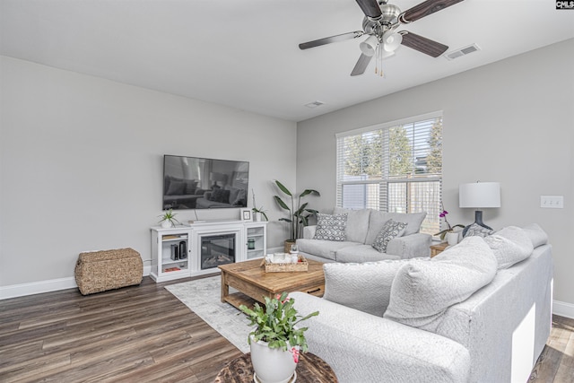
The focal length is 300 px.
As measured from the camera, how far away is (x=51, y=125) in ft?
11.8

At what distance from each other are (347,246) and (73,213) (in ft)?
11.6

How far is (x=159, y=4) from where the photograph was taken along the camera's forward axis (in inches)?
95.0

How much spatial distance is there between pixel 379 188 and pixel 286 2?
3.12 metres

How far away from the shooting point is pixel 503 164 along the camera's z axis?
3336 mm

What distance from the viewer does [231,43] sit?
3.00 metres

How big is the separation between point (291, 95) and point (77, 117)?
2902 millimetres

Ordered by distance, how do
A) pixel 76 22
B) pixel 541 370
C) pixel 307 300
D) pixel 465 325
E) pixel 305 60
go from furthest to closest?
pixel 305 60, pixel 76 22, pixel 541 370, pixel 307 300, pixel 465 325

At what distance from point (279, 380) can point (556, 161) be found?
3523 mm

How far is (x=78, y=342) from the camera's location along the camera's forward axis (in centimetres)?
237

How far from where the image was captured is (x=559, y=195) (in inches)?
116

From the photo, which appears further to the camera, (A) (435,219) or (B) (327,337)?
(A) (435,219)

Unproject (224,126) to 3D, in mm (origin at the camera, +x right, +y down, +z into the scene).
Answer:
(-1079, -1118, 5121)

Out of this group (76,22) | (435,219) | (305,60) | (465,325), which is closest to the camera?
(465,325)

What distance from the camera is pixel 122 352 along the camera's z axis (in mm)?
2227

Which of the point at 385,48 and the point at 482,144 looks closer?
the point at 385,48

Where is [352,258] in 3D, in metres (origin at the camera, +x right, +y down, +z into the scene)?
(0.79, 0.82, 3.58)

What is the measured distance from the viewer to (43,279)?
11.6 feet

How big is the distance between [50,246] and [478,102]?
545 centimetres

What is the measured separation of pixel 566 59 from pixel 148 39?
4.15 metres

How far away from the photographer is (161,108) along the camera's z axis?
4449 mm

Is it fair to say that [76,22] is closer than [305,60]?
Yes

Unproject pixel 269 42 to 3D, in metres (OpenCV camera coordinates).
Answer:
(-0.18, -1.49, 2.97)
